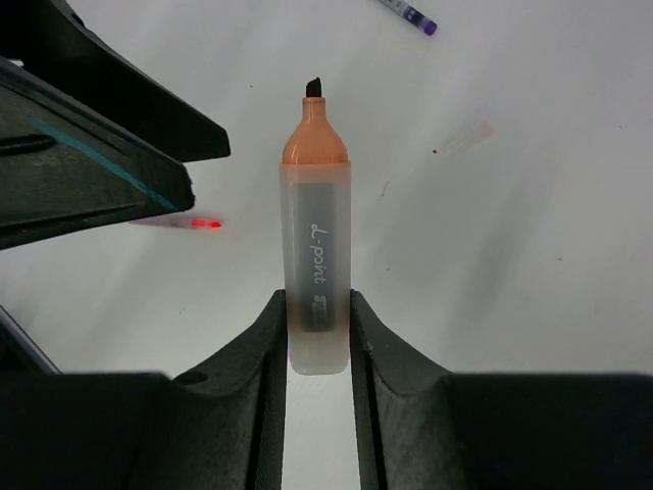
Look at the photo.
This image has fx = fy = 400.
The depth of the purple pen @ <408, 15> is 31.4 centimeters.
For the point at <464, 252> versus the uncapped marker @ <317, 195>, the deeper object is the point at <464, 252>.
Comparing the point at <274, 151> and the point at <482, 142>, the smaller distance from the camera belongs to the point at <482, 142>.
The point at <631, 197> lies at roughly 25.0 centimeters from the camera.
The point at <67, 16> sits 16.0 centimeters from the camera.
distance from the purple pen @ <408, 15> to the uncapped marker @ <317, 195> is roughly 25.9 centimeters
